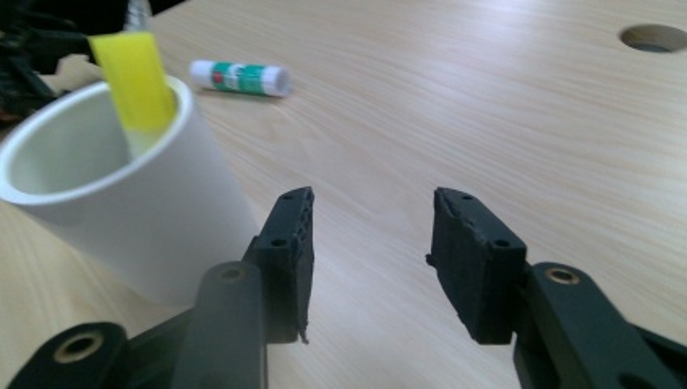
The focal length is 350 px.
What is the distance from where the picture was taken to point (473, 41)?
1.102 ft

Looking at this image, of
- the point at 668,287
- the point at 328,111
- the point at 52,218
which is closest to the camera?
the point at 52,218

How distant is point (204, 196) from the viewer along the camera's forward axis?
16.4 cm

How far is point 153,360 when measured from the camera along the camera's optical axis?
0.062 meters

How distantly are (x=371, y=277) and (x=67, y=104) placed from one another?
7.02 inches

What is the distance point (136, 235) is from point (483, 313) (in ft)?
0.454

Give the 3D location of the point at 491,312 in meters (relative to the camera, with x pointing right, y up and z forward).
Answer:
(0.032, -0.026, 0.076)

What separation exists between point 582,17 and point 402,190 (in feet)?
0.909

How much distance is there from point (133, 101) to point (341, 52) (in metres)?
0.243

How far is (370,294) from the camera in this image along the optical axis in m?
0.188

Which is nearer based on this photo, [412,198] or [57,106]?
[57,106]

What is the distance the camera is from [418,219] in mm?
213

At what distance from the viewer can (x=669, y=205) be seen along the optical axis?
19.5 cm

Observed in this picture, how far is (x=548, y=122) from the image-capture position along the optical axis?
0.823 ft

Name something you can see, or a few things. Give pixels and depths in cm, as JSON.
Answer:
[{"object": "cup", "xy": [122, 201], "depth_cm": 13.5}]

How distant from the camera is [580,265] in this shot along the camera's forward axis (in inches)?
7.10

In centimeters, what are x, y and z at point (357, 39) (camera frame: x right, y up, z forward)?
(1.5, 16.3, 37.1)

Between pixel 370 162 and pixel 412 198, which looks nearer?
pixel 412 198
